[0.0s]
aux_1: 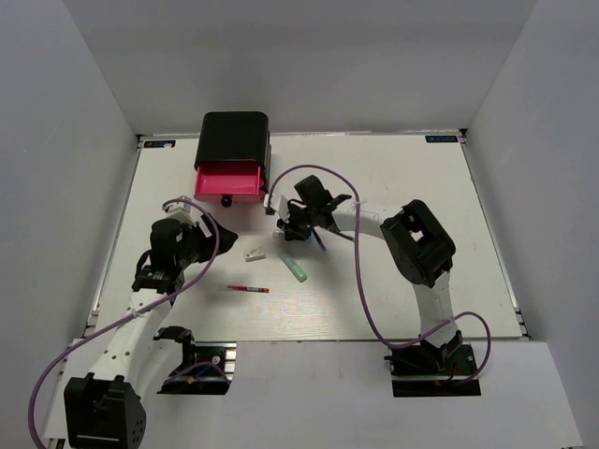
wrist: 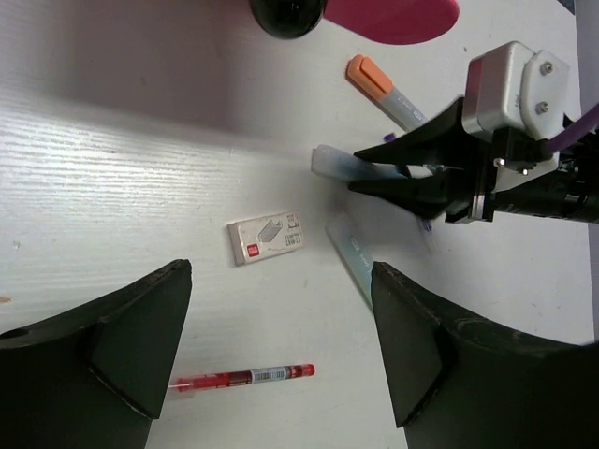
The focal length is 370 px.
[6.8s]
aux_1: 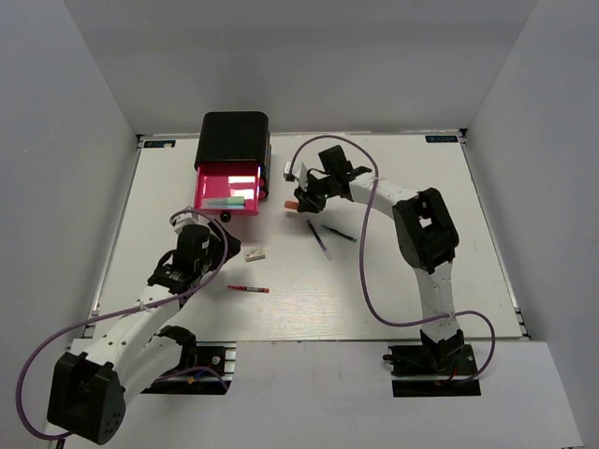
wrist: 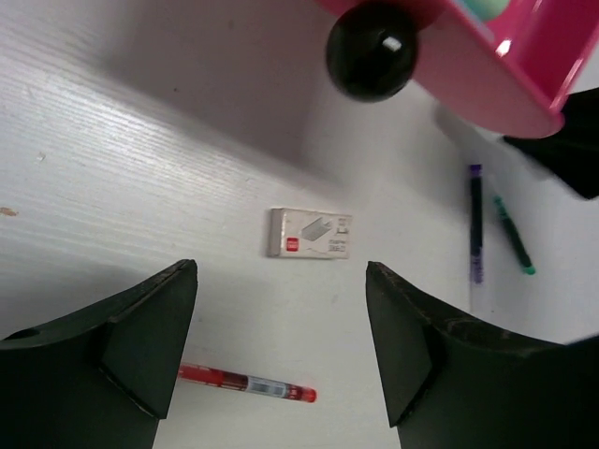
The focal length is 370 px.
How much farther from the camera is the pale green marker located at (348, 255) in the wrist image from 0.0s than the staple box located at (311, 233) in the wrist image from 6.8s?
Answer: 9.5 centimeters
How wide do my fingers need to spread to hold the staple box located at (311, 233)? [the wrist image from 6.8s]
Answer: around 3.0 centimeters
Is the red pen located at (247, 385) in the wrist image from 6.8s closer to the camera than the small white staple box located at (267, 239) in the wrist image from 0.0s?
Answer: yep
